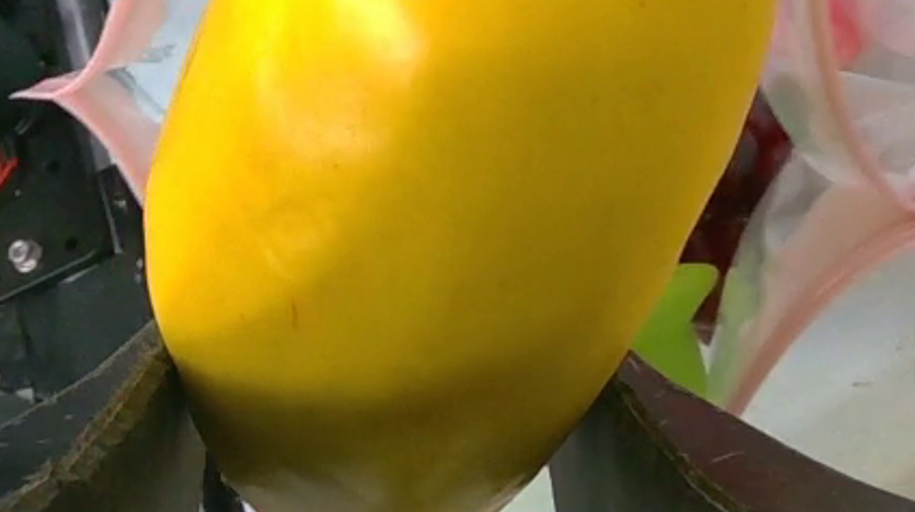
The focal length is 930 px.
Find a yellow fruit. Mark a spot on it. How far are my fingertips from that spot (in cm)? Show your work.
Where the fingertips would meet: pixel (380, 320), depth ≈ 14.9 cm
Yellow fruit: pixel (466, 104), depth ≈ 7.8 cm
Ahead = object depth − fingertip depth = 7.8 − 14.9 = -7.1 cm
Right of the fingertips ≈ 0.7 cm
Down from the fingertips ≈ -2.6 cm
Total distance = √(ahead² + right² + down²) = √((-7.1)² + 0.7² + (-2.6)²) = 7.6 cm
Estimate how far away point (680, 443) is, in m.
0.087
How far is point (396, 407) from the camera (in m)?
0.098
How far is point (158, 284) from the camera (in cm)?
10.8
